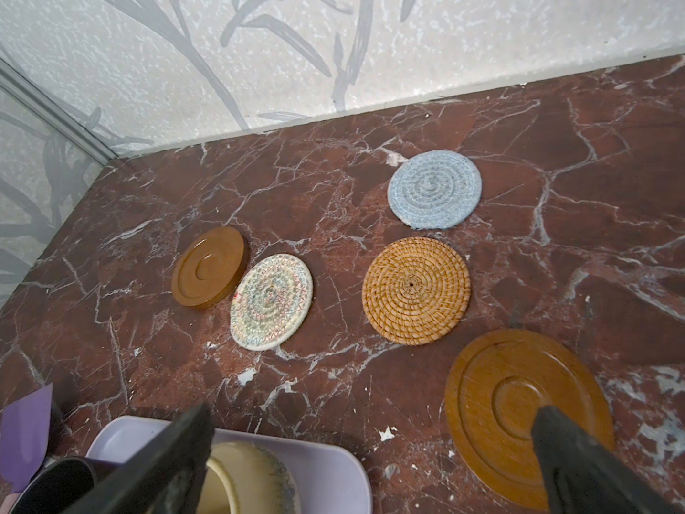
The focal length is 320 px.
The grey-blue coaster seen at (435, 186) — how far ahead of the fingertips along the approach axis (centimeters)? Answer in JSON.
Answer: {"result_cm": 29.2}
How far is the grey-blue coaster seen at (435, 186) laterally from where the fingertips are (centimeters)? Answer in JSON. Positive means right.
Answer: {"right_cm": 8.2}
What is the fingertip distance to the rattan coaster seen at (416, 281) (centimeters)? Answer in JSON.
Answer: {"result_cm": 23.1}
How far from the camera would you say the tray seen at (330, 476) is (centimeters)? Answer in JSON.
Answer: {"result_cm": 25.8}
Horizontally speaking, is the tray seen at (330, 476) right of the tool tip? Answer in JSON.
Answer: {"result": false}
